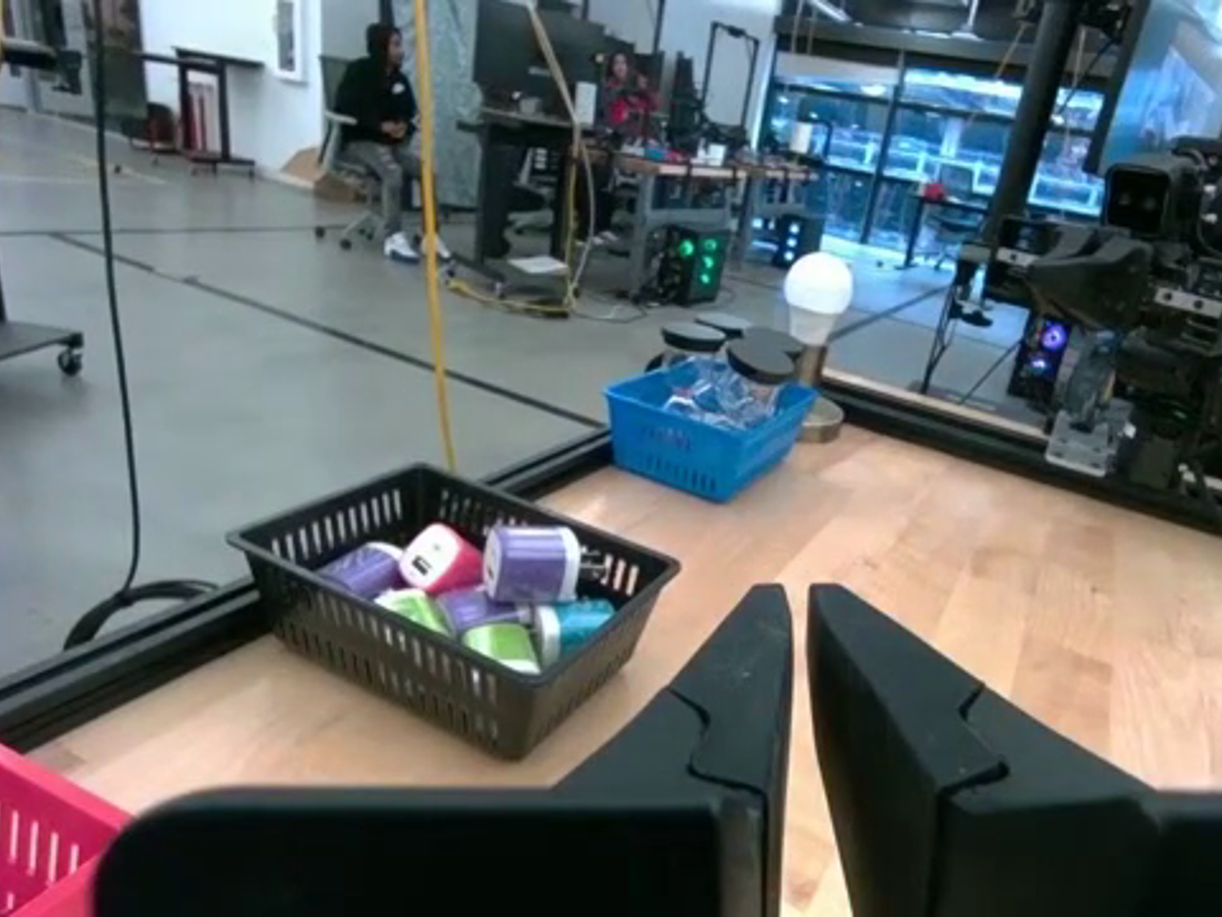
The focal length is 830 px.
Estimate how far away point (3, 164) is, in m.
4.712
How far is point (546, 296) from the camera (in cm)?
406.2
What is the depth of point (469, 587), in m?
0.363
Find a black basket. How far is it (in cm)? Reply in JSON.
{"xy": [497, 704], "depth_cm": 29.7}
